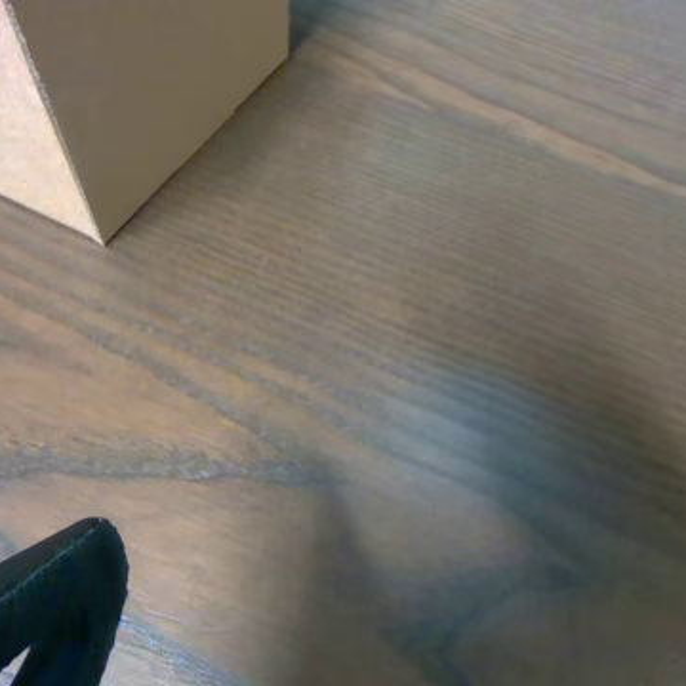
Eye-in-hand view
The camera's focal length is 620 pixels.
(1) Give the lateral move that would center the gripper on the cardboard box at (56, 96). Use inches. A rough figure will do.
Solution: Roughly 4 inches to the left for the cardboard box at (56, 96).
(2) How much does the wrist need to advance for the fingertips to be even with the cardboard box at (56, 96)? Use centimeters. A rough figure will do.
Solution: 11 centimeters or so.
